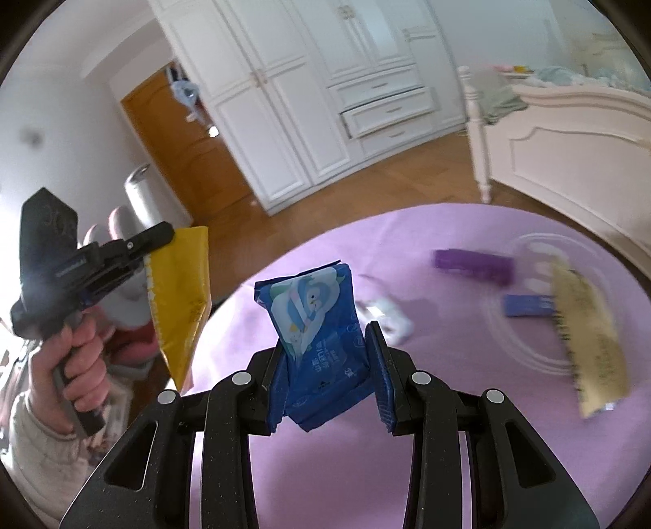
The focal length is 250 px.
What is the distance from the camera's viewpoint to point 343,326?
0.395ft

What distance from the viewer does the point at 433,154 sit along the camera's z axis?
1.779m

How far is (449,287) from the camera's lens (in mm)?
224

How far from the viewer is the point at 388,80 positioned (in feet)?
5.337

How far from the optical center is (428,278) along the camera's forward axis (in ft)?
0.792

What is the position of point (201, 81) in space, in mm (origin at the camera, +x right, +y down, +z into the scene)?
(-922, -1392, 1276)

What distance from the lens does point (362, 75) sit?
156.5cm

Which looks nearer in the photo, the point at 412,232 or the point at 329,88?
the point at 412,232

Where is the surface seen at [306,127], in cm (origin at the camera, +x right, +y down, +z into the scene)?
(-16.0, -111.4, 171.8)

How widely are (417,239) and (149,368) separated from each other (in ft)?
3.197

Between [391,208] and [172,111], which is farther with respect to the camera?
[172,111]

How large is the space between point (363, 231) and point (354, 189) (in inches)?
61.46

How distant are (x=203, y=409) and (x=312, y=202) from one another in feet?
6.336

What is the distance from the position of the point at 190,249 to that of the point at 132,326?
0.760 meters

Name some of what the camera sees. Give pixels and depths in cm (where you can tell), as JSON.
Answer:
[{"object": "clear plastic lid", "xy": [525, 350]}, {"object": "small blue packet", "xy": [525, 305], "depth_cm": 16.9}, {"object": "small white scrap", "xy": [391, 313], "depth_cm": 21.3}, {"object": "purple box", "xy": [472, 265], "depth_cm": 20.7}, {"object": "blue wipes pack", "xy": [315, 318], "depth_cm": 11.6}, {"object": "long tan wrapper", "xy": [586, 338]}]

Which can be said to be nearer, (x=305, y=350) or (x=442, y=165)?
(x=305, y=350)

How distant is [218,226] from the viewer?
2.557 m

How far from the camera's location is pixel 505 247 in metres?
0.219
